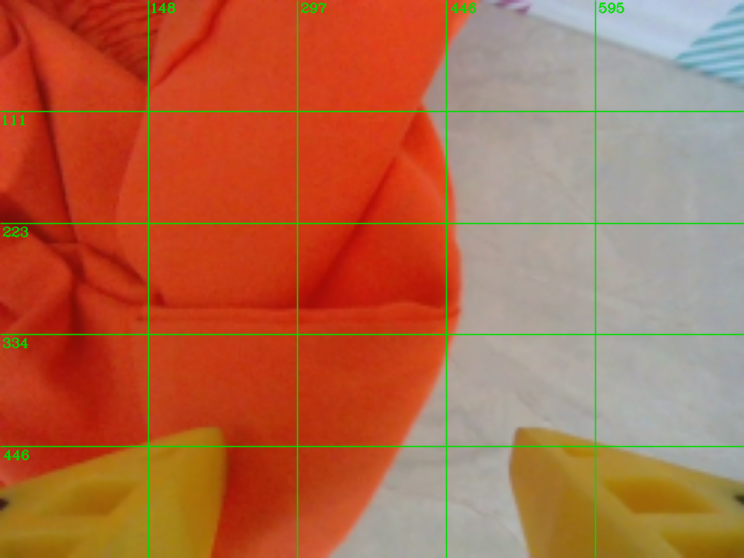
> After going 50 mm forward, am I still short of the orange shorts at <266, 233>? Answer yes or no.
no
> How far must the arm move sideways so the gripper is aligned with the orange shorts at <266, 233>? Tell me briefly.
Around 25 mm to the left.
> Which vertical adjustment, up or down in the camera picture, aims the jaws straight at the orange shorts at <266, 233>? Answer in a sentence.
Camera frame says up.
